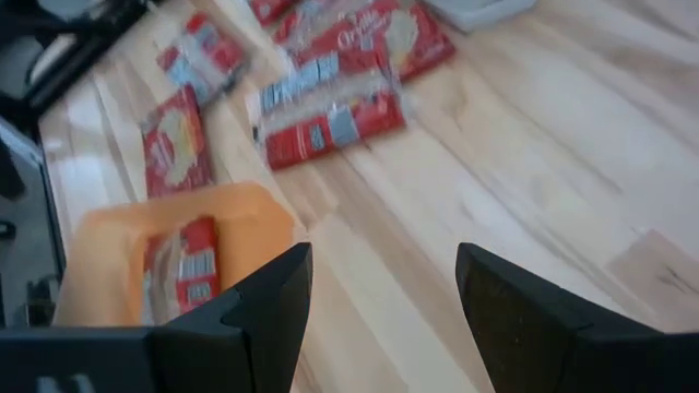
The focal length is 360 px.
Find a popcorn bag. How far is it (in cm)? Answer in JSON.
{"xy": [202, 61], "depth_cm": 50.1}
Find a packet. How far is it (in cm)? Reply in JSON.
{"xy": [180, 266], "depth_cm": 35.9}
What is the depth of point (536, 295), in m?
0.072
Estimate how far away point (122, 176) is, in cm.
50.6
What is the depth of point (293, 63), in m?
0.439
